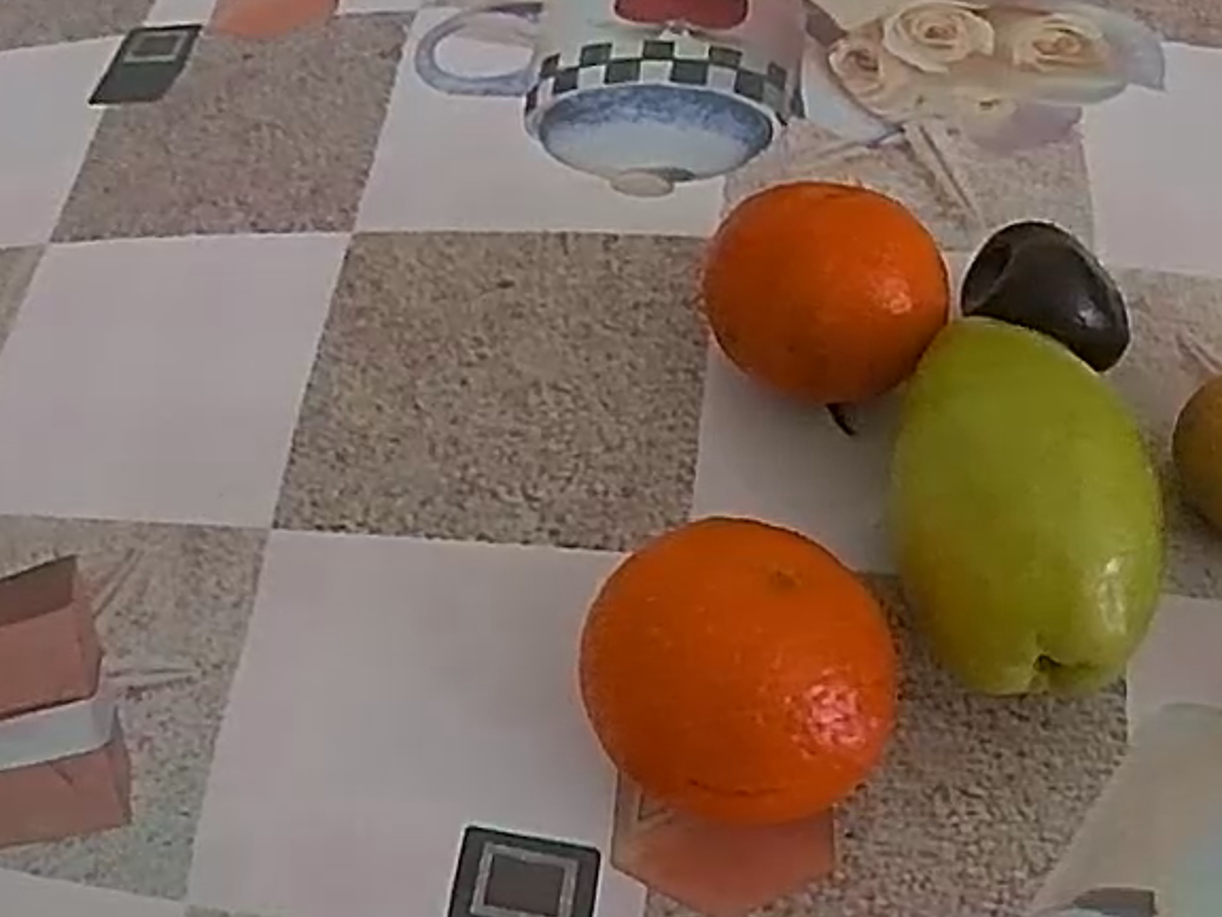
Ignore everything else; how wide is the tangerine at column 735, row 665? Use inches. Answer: about 1.6 in
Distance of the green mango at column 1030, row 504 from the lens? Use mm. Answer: about 155 mm
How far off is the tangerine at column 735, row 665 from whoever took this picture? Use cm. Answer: about 15.5 cm
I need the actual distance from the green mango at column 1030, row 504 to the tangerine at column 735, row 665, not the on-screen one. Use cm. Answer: about 4.3 cm
